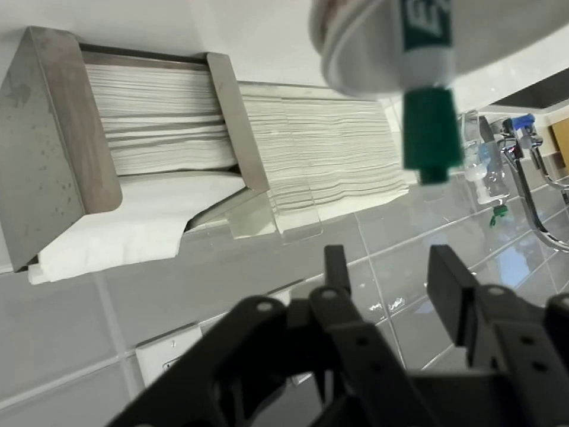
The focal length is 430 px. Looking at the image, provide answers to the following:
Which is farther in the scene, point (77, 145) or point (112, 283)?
point (112, 283)

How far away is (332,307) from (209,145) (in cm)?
26.5

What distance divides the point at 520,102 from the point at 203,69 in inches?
37.95

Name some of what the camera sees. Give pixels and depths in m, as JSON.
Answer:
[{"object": "metal napkin holder", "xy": [29, 154], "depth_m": 0.308}]

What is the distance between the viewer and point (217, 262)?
0.515 meters

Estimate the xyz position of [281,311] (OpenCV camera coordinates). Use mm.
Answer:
(-1, 27, 121)

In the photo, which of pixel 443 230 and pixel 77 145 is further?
pixel 443 230

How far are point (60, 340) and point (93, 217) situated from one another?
0.134 meters

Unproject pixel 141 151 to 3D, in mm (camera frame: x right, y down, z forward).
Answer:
(-101, -44, 316)

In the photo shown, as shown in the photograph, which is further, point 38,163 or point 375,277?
point 375,277

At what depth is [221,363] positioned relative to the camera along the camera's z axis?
97 mm

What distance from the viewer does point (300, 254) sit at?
0.601 meters

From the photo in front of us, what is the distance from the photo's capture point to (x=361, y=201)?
0.528m

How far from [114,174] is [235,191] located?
120 millimetres

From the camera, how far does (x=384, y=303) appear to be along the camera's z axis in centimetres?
70.3

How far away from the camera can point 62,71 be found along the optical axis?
28.4 cm

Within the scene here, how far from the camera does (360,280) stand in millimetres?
678

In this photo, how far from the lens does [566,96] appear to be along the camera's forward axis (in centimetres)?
114.5
